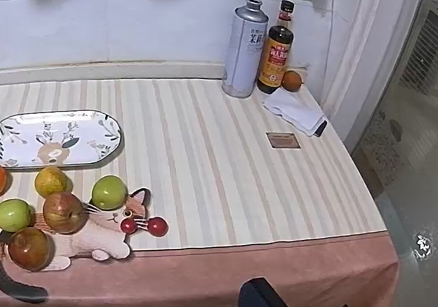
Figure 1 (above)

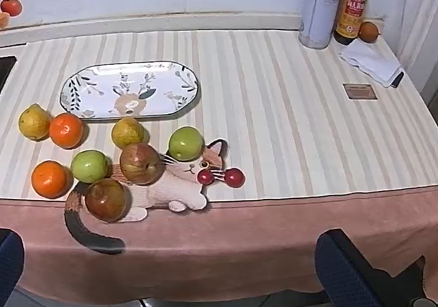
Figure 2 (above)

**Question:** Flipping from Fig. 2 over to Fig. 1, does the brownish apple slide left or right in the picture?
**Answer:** left

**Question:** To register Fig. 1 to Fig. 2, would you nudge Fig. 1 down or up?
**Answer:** up

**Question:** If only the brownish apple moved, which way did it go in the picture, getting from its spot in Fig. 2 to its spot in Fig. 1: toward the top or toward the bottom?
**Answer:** toward the bottom

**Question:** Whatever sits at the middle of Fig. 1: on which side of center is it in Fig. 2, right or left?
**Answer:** right

